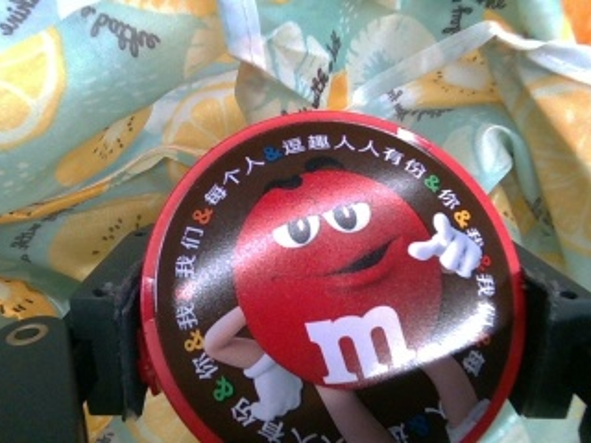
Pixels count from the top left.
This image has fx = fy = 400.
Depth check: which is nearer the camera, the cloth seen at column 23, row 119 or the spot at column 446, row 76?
the cloth seen at column 23, row 119
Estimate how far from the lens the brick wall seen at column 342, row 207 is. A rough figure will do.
no brick wall visible
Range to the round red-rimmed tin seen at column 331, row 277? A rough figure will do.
7 cm
